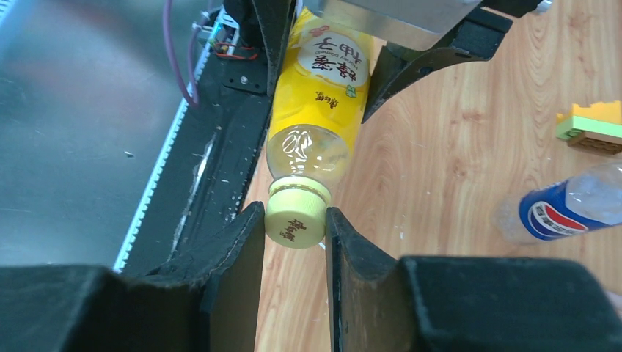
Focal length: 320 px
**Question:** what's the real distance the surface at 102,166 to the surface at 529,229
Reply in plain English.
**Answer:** My estimate is 21.4 in.

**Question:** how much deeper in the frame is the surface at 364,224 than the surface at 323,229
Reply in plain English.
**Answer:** The gap is 10.8 in.

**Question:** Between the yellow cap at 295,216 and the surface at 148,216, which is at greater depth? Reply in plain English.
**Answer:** It's the surface at 148,216.

